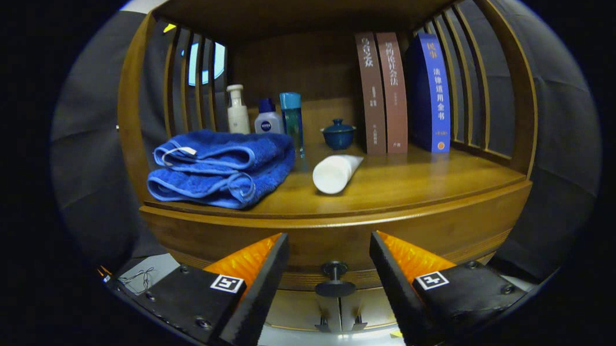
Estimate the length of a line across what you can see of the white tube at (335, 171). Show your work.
Actual size: about 3.6 cm
Edge pixels: (319, 162), (350, 180)
Apparent size = sqrt((350 - 319)^2 + (180 - 162)^2) = 36 px
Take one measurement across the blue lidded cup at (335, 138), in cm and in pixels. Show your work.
Actual size: about 6.4 cm
Edge pixels: (327, 146), (350, 125)
Apparent size = sqrt((350 - 327)^2 + (146 - 125)^2) = 31 px
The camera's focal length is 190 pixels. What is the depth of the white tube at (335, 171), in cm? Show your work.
Distance = focal length * actual size / apparent size = 190 * 3.6 / 36 = 19.0 cm
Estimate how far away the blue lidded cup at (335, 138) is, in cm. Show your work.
Distance = focal length * actual size / apparent size = 190 * 6.4 / 31 = 39.2 cm
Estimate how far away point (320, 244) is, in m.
0.14
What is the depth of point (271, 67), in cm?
42.7
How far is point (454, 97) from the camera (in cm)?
30.2
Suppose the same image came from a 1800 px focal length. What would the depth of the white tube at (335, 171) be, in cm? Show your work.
Distance = focal length * actual size / apparent size = 1800 * 3.6 / 36 = 180.0 cm
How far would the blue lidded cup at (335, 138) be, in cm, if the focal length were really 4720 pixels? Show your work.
Distance = focal length * actual size / apparent size = 4720 * 6.4 / 31 = 974.5 cm
